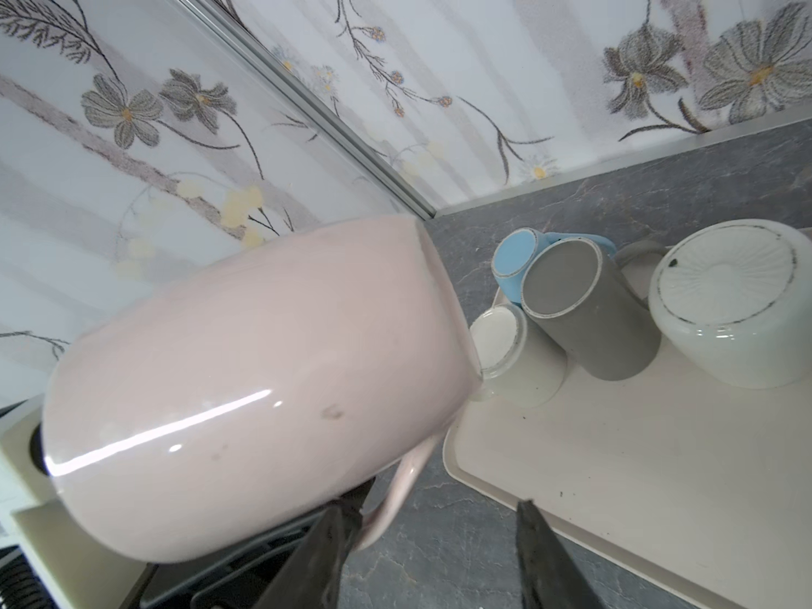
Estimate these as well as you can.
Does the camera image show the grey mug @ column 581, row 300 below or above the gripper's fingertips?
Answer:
above
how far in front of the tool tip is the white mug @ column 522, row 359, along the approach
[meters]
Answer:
0.239
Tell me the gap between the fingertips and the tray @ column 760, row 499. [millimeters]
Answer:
277
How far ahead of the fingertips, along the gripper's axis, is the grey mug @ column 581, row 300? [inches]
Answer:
7.6
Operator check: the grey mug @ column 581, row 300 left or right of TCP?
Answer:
right
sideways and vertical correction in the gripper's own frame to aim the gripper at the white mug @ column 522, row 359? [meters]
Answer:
right: 0.095 and down: 0.108
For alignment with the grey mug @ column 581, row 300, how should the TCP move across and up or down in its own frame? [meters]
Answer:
right: 0.120 and down: 0.029
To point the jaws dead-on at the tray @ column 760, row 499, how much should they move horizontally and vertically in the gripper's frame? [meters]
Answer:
right: 0.223 and down: 0.126
